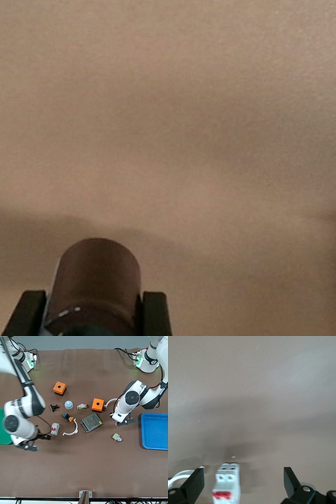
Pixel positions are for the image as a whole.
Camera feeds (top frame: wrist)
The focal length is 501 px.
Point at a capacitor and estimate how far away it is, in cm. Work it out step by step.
Pixel: (95, 312)
Endpoints: (44, 317), (140, 317)
Size in the image = 140 - 44 = 96 px
Real size ≈ 2.7 cm
Distance = focal length · real size / size in the image = 501 · 2.7 / 96 = 14.1 cm
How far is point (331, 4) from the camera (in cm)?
16.9
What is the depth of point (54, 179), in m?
0.186
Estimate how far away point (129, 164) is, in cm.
18.4
